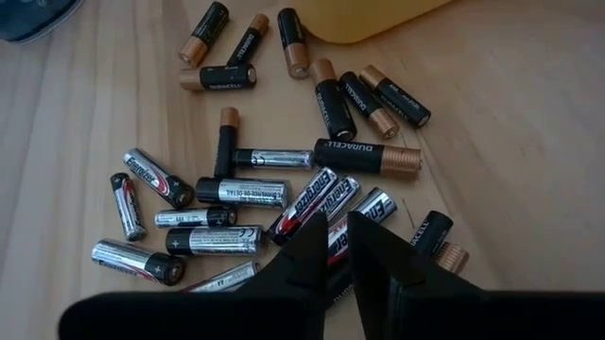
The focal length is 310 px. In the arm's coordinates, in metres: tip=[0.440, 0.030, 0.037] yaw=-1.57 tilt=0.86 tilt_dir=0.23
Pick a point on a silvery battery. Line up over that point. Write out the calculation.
Silvery battery: pixel (371, 205)
Spot straight below the gripper: (346, 248)
Error right in the image ≈ 0.014 m
Error up in the image ≈ 0.015 m
Image right, in the arm's axes = (cos(yaw), sin(yaw)) = (cos(-1.57), sin(-1.57)) = (0.001, -1.000)
Image up, in the arm's axes = (-sin(yaw), cos(yaw)) = (1.000, 0.001)
Move = error right * image right + error up * image up = 0.014 * (0.001, -1.000) + 0.015 * (1.000, 0.001) = (0.015, -0.014) m
New position = tip + move = (0.440, 0.030) + (0.015, -0.014) = (0.455, 0.016) m
Length of the move = sqrt(0.015^2 + (-0.014)^2) = 0.021 m
Lined up before moving (within 0.02 m)? 0.021 >= 0.02, so no
